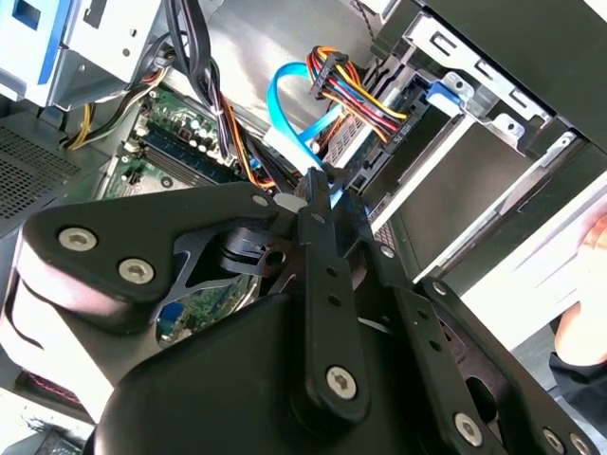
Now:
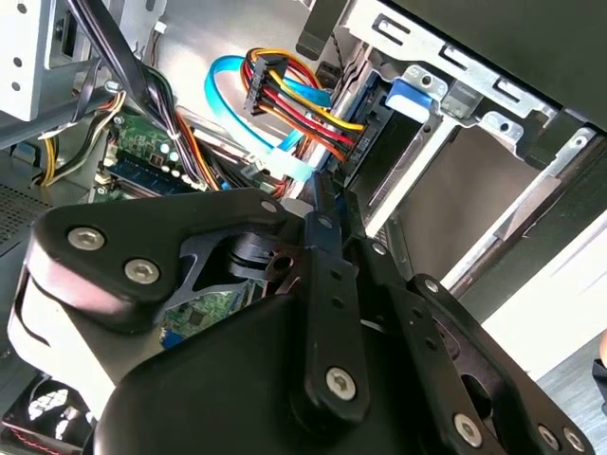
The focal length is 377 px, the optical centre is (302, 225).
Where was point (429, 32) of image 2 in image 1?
[470, 49]
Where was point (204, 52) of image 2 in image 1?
[241, 41]
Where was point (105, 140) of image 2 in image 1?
[137, 112]
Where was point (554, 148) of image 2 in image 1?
[546, 144]
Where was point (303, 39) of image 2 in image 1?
[378, 43]
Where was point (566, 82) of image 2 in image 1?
[561, 96]
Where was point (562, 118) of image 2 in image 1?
[555, 123]
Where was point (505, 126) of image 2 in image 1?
[512, 126]
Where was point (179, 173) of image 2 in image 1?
[206, 149]
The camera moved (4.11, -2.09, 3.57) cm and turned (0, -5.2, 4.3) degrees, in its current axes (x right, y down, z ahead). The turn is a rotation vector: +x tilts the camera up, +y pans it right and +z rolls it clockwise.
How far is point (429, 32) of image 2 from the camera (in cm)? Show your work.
Match in image 1: (470, 49)
Lens distortion: small
Corrected for the turn = (470, 49) rotated by (0, 5.2, -4.3) degrees = (498, 27)
Shift in x = 498 - 429 = 69 px
Pixels from centre = 498 - 302 = 196 px
Depth = (focal length · move right - pixels from centre · move ahead) / shift = (377 · 4.11 - 196 · 3.57) / 69 = (1549.47 - 699.72) / 69 = 849.75 / 69 = 12.3 cm
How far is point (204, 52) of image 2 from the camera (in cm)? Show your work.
Match in image 1: (241, 41)
Lens distortion: small
Corrected for the turn = (241, 41) rotated by (0, 5.2, -4.3) degrees = (262, 47)
Shift in x = 262 - 204 = 58 px
Pixels from centre = 262 - 302 = -40 px
Depth = (focal length · move right - pixels from centre · move ahead) / shift = (377 · 4.11 - (-40) · 3.57) / 58 = (1549.47 - (-142.8)) / 58 = 1692.27 / 58 = 29.2 cm
